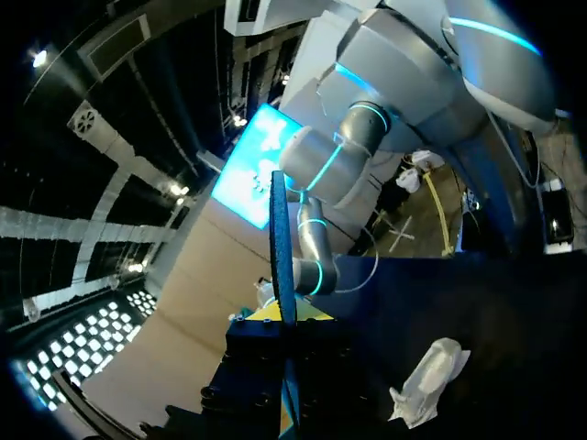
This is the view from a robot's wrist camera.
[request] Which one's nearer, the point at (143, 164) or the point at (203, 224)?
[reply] The point at (203, 224) is nearer the lens.
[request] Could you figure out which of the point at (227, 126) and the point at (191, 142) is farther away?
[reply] I'd go with the point at (227, 126).
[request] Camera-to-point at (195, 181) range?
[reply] The point at (195, 181) sits about 6.07 metres away.
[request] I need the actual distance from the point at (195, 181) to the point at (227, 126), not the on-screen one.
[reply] Estimated: 2.21 metres.
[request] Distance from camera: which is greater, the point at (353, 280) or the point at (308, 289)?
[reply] That would be the point at (353, 280).
